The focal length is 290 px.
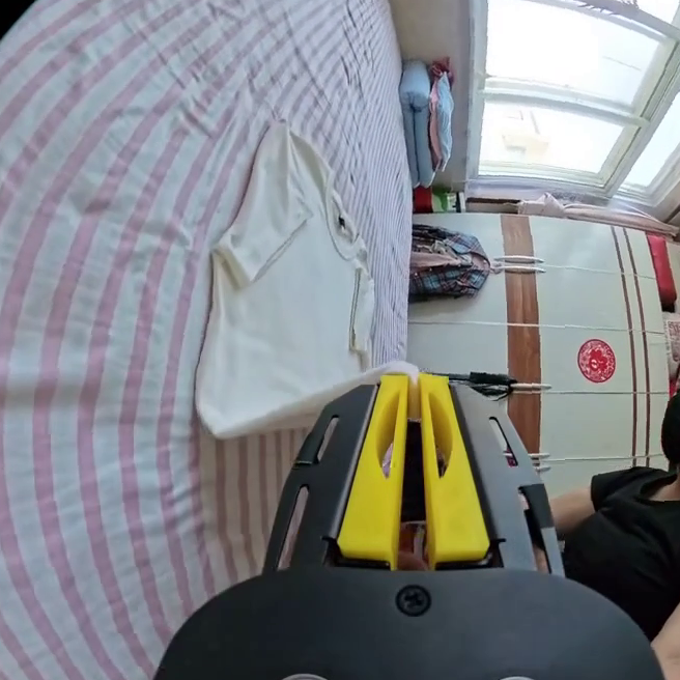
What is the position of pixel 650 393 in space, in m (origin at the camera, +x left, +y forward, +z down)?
(-2.765, 1.592, 0.401)

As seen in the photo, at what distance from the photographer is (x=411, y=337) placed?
2.539m

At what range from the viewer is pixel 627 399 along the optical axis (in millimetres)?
1684

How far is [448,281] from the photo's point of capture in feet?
7.618

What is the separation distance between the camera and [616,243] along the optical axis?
2.003 metres

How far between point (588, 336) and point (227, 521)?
2844mm

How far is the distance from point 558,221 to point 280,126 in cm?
305.1

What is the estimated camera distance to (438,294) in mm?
2456

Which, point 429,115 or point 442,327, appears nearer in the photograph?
point 429,115

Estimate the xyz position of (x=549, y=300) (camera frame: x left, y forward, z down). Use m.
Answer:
(-1.844, 2.152, -0.413)

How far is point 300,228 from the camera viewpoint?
0.543m

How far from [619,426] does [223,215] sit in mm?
2999

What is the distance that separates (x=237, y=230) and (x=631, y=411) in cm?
304.7

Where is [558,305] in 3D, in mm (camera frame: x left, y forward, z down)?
(-1912, 2112, -368)

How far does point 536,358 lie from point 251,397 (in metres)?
2.452

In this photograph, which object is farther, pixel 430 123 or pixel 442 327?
pixel 442 327

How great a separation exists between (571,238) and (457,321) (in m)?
1.516

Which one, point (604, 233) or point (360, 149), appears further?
point (604, 233)

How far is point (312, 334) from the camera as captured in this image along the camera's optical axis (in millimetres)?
594

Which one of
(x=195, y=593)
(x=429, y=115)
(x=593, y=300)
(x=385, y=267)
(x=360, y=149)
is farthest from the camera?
(x=593, y=300)

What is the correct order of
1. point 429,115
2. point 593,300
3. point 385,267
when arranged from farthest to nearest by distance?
point 593,300 → point 429,115 → point 385,267

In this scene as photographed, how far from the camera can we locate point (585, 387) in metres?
1.873

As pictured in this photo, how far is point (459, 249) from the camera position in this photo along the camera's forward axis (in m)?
2.336
